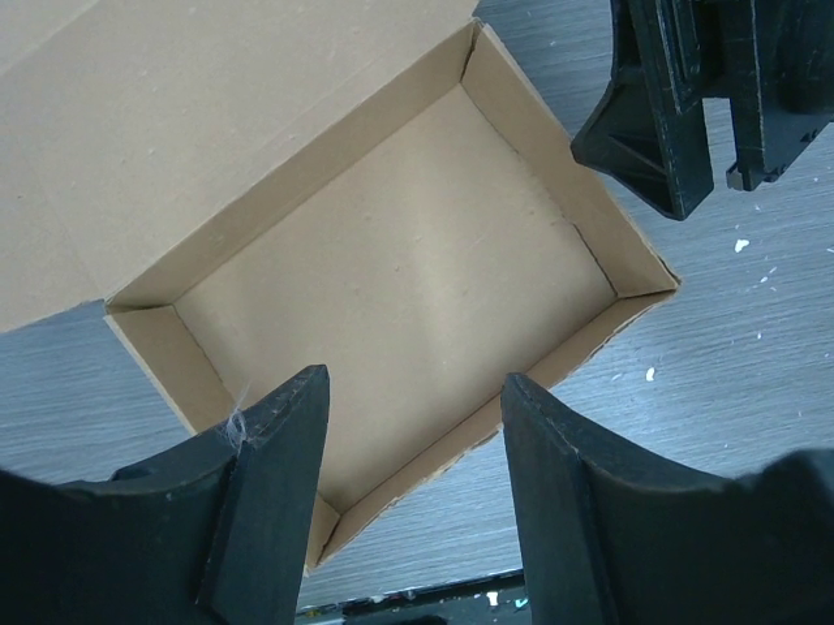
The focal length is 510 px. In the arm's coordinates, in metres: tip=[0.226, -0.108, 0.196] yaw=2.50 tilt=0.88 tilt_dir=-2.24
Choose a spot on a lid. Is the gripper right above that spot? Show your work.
Lid: at (146, 116)
Where the gripper would land: (402, 339)
Error right in the image ≈ -0.141 m
Error up in the image ≈ 0.122 m
Image right, in the arm's axes = (cos(yaw), sin(yaw)) = (cos(2.50), sin(2.50)) = (-0.801, 0.598)
Image up, in the arm's axes = (-sin(yaw), cos(yaw)) = (-0.598, -0.801)
Move = error right × image right + error up × image up = -0.141 × (-0.801, 0.598) + 0.122 × (-0.598, -0.801) = (0.040, -0.182) m
New position = tip + move = (0.226, -0.108) + (0.040, -0.182) = (0.266, -0.290) m
Length of the move = √(0.040² + (-0.182)²) = 0.186 m
Lined up (within 0.02 m)? 0.186 ≥ 0.02, so no
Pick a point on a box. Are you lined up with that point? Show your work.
Box: at (421, 244)
Where the gripper would land: (402, 339)
Error right in the image ≈ 0.011 m
Error up in the image ≈ 0.062 m
Image right, in the arm's axes = (cos(yaw), sin(yaw)) = (cos(2.50), sin(2.50)) = (-0.801, 0.598)
Image up, in the arm's axes = (-sin(yaw), cos(yaw)) = (-0.598, -0.801)
Move = error right × image right + error up × image up = 0.011 × (-0.801, 0.598) + 0.062 × (-0.598, -0.801) = (-0.046, -0.043) m
New position = tip + move = (0.226, -0.108) + (-0.046, -0.043) = (0.180, -0.151) m
Length of the move = √((-0.046)² + (-0.043)²) = 0.063 m
Lined up (within 0.02 m)? 0.063 ≥ 0.02, so no
